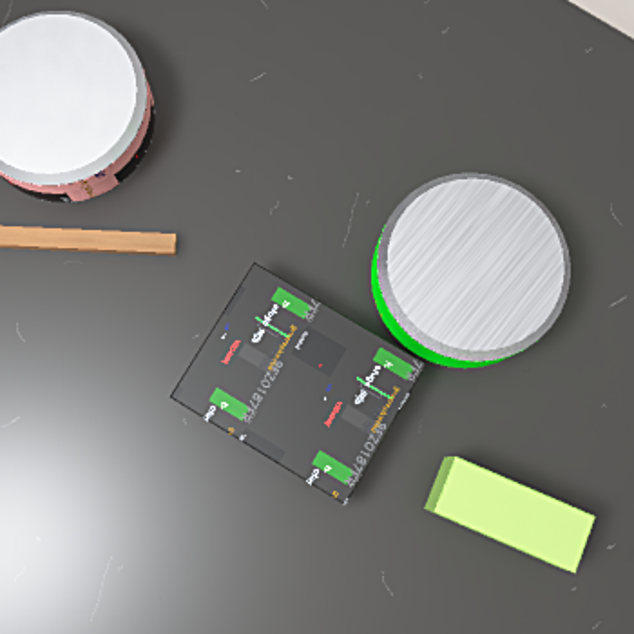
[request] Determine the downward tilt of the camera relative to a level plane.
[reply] About 80°.
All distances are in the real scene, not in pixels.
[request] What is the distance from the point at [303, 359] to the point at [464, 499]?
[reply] About 9.0 cm.
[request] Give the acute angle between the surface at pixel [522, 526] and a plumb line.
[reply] About 90°.
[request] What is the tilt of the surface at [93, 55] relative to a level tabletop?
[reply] About 0°.
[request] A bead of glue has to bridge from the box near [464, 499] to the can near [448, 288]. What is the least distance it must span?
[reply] About 4.1 cm.
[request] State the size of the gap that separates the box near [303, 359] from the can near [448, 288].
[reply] About 0.5 cm.
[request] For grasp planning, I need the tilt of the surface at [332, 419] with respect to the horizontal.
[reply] About 0°.
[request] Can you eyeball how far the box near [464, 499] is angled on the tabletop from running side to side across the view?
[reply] About 23°.
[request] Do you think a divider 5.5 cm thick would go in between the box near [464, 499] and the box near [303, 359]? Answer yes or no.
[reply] No.
